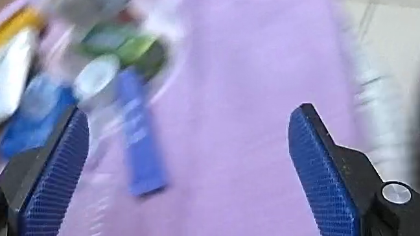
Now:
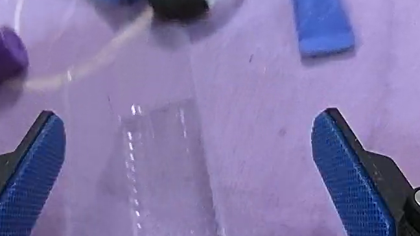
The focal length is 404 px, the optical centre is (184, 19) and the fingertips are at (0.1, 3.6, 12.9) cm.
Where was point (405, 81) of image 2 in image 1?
[199, 204]
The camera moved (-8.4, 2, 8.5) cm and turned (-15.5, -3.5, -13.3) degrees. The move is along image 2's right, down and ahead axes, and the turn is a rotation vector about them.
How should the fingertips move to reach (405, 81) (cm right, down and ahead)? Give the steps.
In image 1: (199, 204)
Lens distortion: too large to triangulate
Depth ≈ 14.4 cm
Right of the camera ≈ 8.9 cm
Down from the camera ≈ 2.5 cm
Offset = (right, down, depth) - fingertips = (8.9, 2.5, 14.4) - (0.1, 3.6, 12.9) = (8.8, -1.1, 1.5) cm
Would the fingertips close on that exact spot? no
